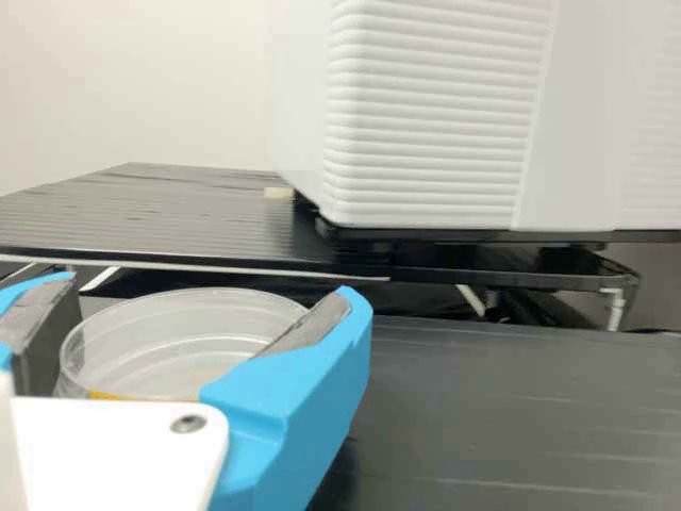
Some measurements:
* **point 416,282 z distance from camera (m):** 0.368
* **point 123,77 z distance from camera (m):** 0.884
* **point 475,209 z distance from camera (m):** 0.299
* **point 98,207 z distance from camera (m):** 0.532
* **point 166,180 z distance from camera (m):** 0.753
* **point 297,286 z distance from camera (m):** 0.390
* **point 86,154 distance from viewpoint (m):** 0.925
